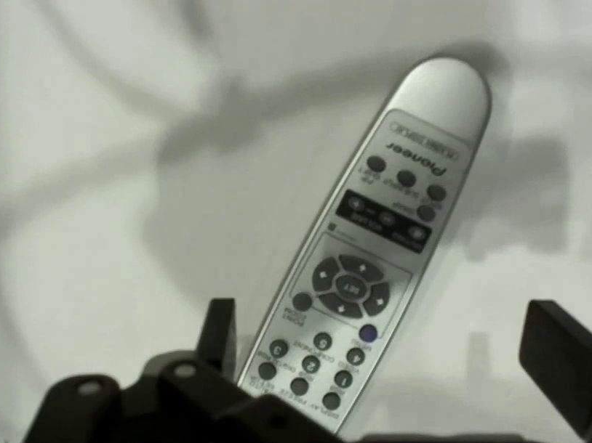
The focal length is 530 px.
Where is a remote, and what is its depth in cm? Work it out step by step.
Position in the image: (367, 249)
Edges: (322, 210), (428, 262)
Span in the image = √((428 - 322)² + (262 - 210)²) = 118 px
Actual span ≈ 4.4 cm
Depth = focal length · actual span / span in the image = 530 · 4.4 / 118 = 19.8 cm
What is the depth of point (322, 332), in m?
0.207
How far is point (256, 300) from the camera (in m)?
0.225
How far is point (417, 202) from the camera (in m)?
0.197
